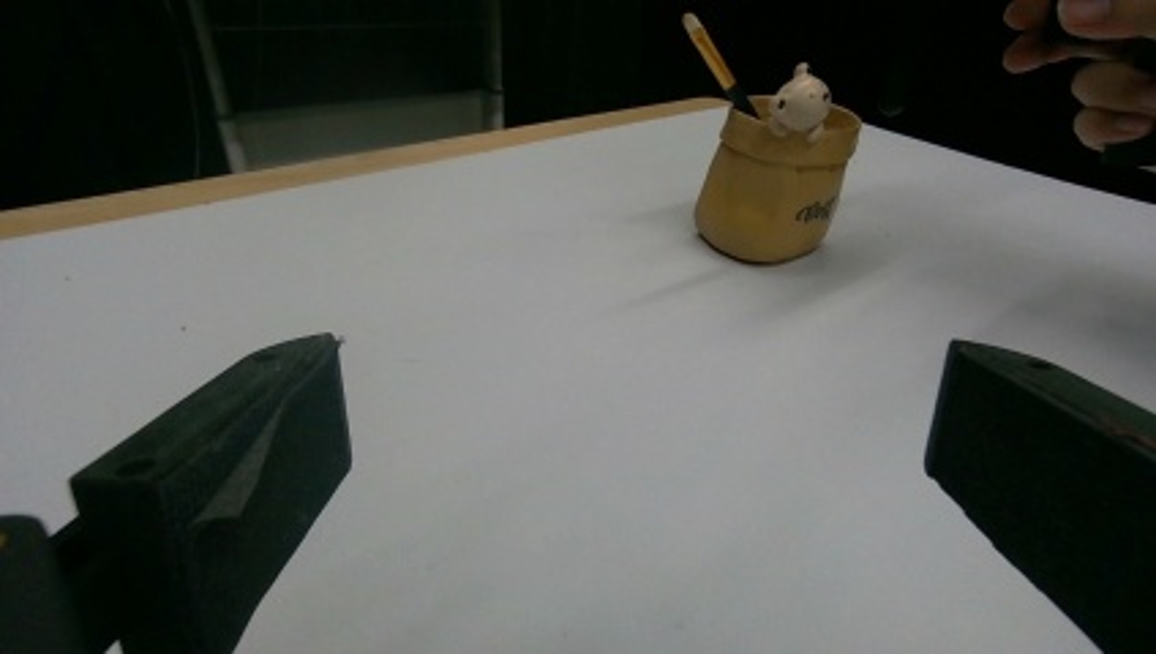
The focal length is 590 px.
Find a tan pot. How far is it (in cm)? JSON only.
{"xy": [767, 197], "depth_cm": 31.9}
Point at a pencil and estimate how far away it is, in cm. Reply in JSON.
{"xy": [696, 31], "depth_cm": 29.9}
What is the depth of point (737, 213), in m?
0.330
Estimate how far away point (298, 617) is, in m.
0.161
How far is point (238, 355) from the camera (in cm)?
24.8
